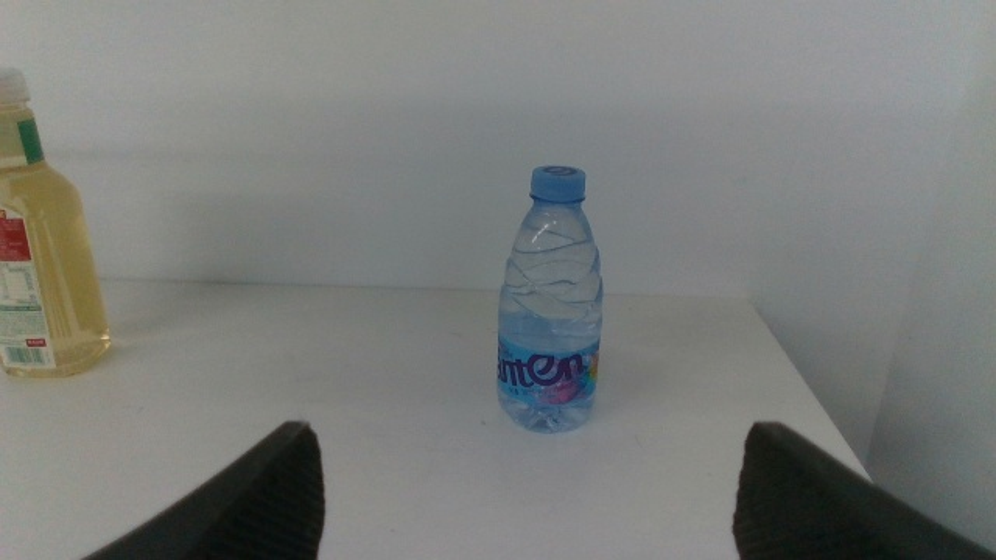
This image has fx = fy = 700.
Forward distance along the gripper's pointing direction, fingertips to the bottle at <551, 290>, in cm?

29.9

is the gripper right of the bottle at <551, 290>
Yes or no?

No

